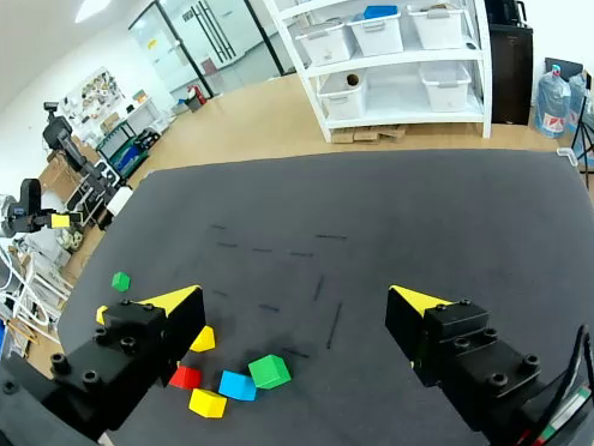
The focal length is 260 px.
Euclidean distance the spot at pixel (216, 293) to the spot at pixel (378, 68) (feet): 6.1
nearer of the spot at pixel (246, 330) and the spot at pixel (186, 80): spot at pixel (246, 330)
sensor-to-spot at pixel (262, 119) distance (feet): 8.5
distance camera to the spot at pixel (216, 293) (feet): 1.2
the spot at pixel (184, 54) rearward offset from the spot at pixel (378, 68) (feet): 6.4
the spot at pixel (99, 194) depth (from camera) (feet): 6.8
